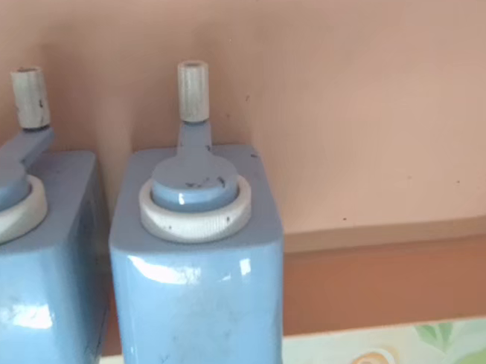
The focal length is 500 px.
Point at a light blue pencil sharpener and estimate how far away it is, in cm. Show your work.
Location: (197, 235)
Opposite edges: (110, 235), (282, 235)
Apparent size = 282 - 110 = 172 px
True size ≈ 5.1 cm
Depth = focal length × true size / apparent size = 500 × 5.1 / 172 = 14.8 cm
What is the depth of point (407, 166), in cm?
22.3
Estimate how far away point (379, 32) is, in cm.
19.9
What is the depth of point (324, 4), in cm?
19.3
